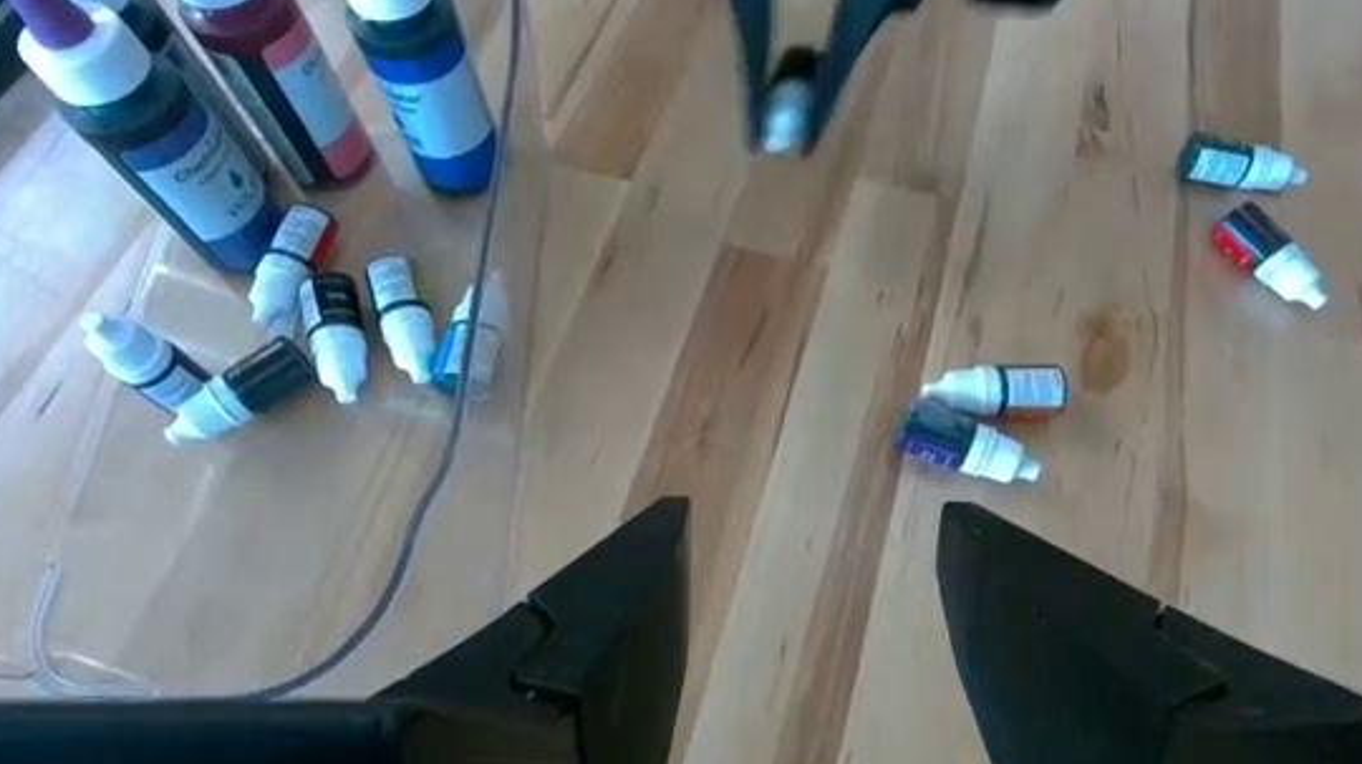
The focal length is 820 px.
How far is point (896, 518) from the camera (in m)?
0.284
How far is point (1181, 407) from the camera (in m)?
0.306
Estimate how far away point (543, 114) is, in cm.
36.0
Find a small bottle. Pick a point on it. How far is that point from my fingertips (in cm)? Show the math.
Where the fingertips would meet: at (831, 543), depth ≈ 11.0 cm
Small bottle: at (271, 376), depth ≈ 27.8 cm
Ahead = object depth − fingertip depth = 27.8 − 11.0 = 16.8 cm
Right of the fingertips ≈ -17.6 cm
Down from the fingertips ≈ -2.7 cm
Total distance = √(ahead² + right² + down²) = √(16.8² + (-17.6)² + (-2.7)²) = 24.5 cm
